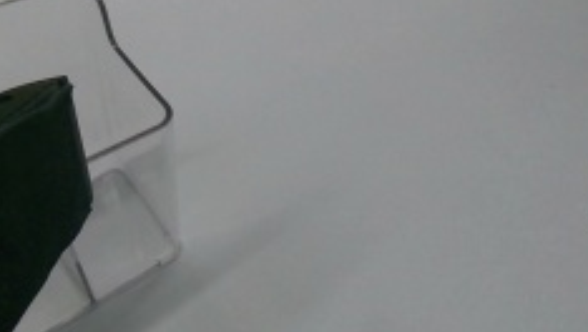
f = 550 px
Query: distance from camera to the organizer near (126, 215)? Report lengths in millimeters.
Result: 189 millimeters
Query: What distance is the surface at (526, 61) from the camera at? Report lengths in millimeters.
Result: 345 millimeters
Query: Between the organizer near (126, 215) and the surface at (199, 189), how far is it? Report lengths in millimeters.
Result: 71 millimeters
